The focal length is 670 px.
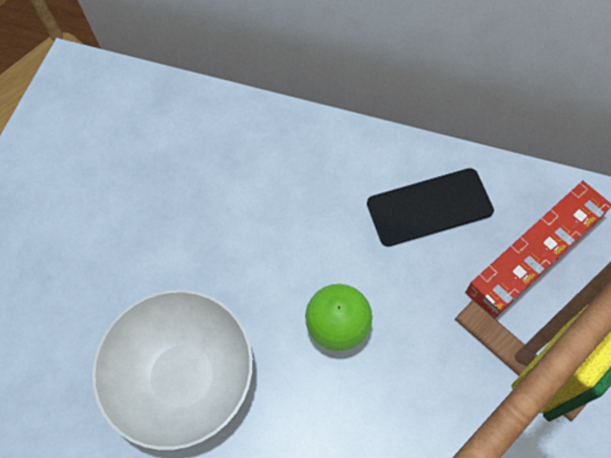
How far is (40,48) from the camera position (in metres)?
1.568

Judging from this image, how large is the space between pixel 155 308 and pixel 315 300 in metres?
0.181

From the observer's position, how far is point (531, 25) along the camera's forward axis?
771 millimetres

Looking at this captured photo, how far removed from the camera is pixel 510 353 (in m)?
0.739

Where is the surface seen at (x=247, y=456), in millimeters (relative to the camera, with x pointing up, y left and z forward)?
(-243, 63, 716)

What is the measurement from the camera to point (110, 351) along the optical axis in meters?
0.732

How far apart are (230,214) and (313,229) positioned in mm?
105

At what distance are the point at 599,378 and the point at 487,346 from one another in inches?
15.93

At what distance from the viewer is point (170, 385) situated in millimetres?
746

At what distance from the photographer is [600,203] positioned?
781 mm

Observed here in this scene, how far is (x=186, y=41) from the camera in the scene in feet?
3.316

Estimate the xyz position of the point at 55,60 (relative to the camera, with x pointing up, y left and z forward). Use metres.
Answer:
(0.237, 0.351, 0.944)

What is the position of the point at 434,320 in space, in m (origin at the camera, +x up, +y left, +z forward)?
(-0.105, -0.147, 0.769)

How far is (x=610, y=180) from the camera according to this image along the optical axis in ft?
2.736

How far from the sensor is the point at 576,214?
30.56 inches
